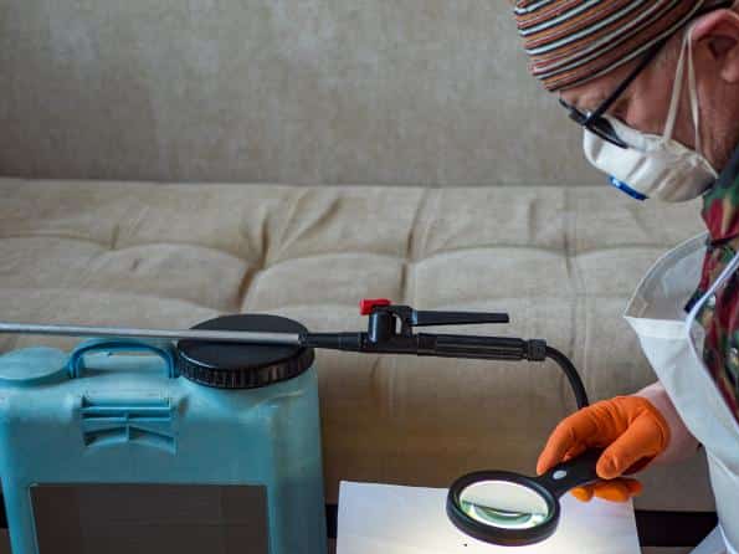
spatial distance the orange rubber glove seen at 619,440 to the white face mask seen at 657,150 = 0.3 m.
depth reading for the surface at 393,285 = 2.0 m.
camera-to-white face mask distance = 1.3 m.
